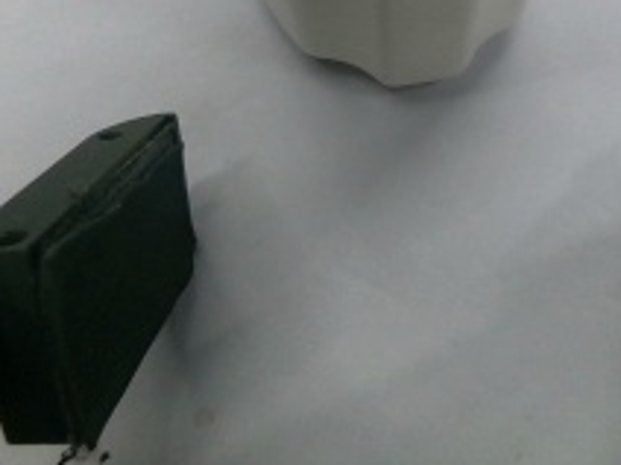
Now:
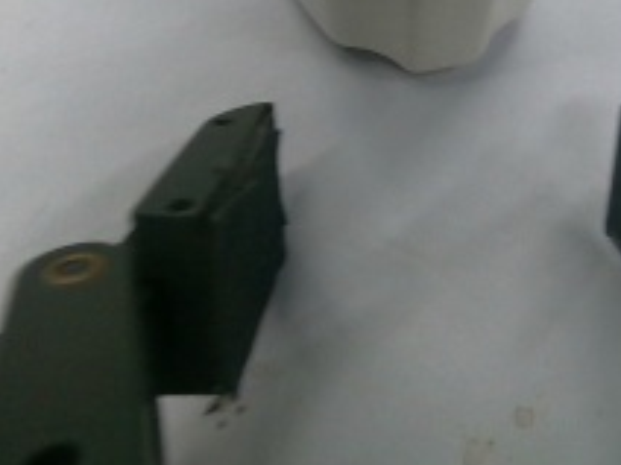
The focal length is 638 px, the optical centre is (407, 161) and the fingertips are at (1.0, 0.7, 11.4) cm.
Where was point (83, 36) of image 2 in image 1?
[38, 43]
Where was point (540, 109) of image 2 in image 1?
[535, 128]
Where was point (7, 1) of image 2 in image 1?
out of view
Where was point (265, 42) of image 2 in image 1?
[231, 51]
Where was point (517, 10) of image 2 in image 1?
[506, 20]
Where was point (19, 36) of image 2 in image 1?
out of view
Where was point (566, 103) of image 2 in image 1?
[563, 123]
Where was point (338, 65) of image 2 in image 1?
[309, 77]
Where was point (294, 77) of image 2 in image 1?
[259, 89]
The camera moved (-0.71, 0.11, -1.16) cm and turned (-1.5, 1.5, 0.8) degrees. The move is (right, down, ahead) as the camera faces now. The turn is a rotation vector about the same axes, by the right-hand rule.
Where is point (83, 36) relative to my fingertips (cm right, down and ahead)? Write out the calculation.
In image 1: (38, 43)
Lens distortion: small
With the camera's turn undone = (38, 43) rotated by (1.5, -1.5, -0.8) degrees = (12, 29)
Parallax in x = 12 - 83 = -71 px
Pixels from centre = 12 - 407 = -395 px
Depth = (focal length × move right - pixels from centre × move ahead) / parallax = (638 × (-0.71) - (-395) × (-1.16)) / (-71) = (-452.98 - 458.2) / (-71) = -911.18 / (-71) = 12.8 cm
Right of the camera = (x - centre x) × depth / focal length = (83 - 407) × 12.8 / 638 = -6.5 cm
Down from the camera = (y - centre y) × depth / focal length = (36 - 161) × 12.8 / 638 = -2.5 cm
From the fingertips = (right, down, depth) - fingertips = (-6.5, -2.5, 12.8) - (1.0, 0.7, 11.4) = (-7.5, -3.2, 1.4) cm
Between the fingers? no
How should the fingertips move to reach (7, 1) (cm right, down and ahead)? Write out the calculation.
In image 1: out of view, so can't triangulate
Estimated depth ≈ 12.7 cm
Right of the camera = (x - centre x) × depth / focal length = (7 - 407) × 12.7 / 638 = -8.0 cm
Down from the camera = (y - centre y) × depth / focal length = (1 - 161) × 12.7 / 638 = -3.2 cm
From the fingertips = (right, down, depth) - fingertips = (-8.0, -3.2, 12.7) - (1.0, 0.7, 11.4) = (-9.0, -3.9, 1.3) cm
Between the fingers? no
